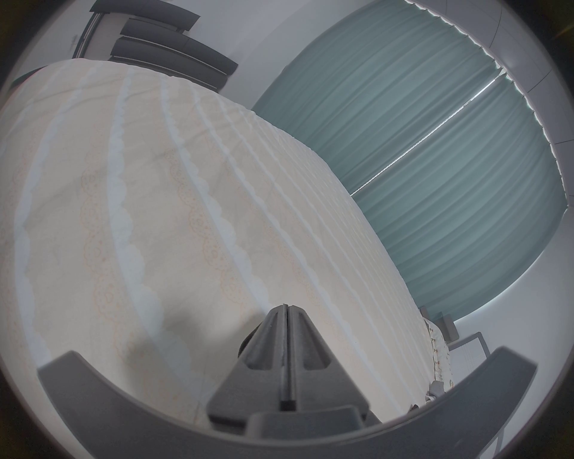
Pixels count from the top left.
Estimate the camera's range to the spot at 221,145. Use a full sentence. The spot at 221,145 has a depth from the camera of 0.205 metres.
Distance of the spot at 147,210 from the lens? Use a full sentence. Relative to the camera, the spot at 147,210 sits at a depth of 0.089 metres.
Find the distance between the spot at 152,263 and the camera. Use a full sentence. The camera sees the spot at 152,263 at a depth of 0.077 metres.
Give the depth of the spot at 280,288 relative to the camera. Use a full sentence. The spot at 280,288 has a depth from the camera of 0.141 metres.
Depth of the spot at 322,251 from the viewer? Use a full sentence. The camera depth at the spot at 322,251 is 0.241 metres.
